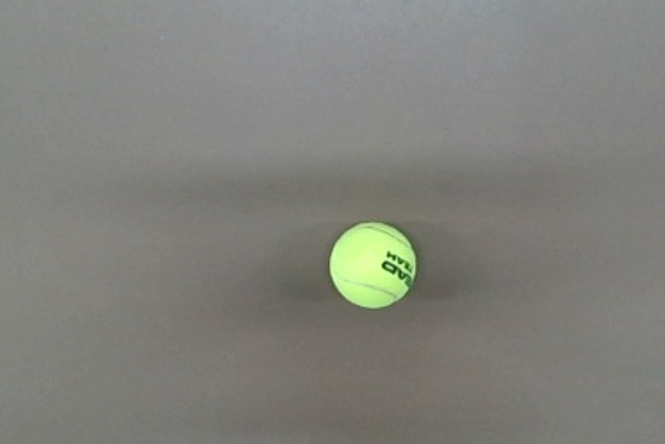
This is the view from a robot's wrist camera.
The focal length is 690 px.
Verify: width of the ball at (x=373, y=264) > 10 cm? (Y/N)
N
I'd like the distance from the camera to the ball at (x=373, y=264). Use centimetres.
47.5
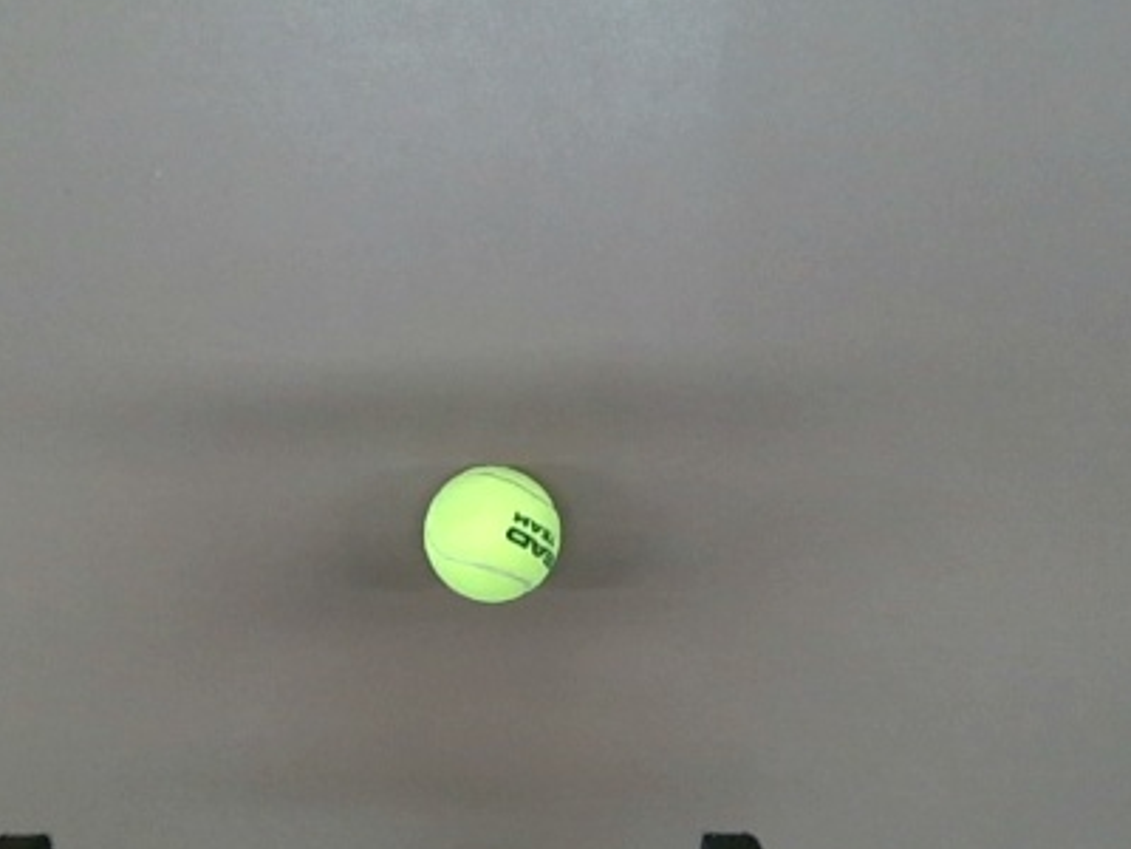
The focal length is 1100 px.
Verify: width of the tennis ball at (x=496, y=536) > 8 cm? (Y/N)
N
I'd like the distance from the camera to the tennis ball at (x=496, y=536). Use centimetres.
47.5
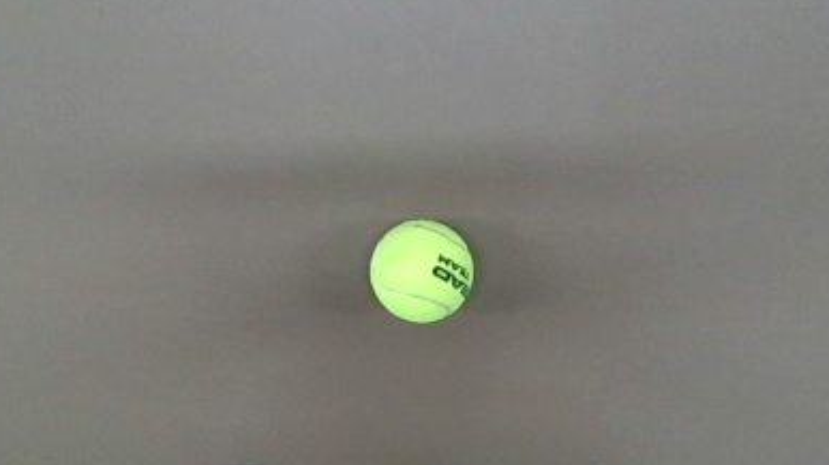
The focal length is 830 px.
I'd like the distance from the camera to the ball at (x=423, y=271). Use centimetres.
47.3
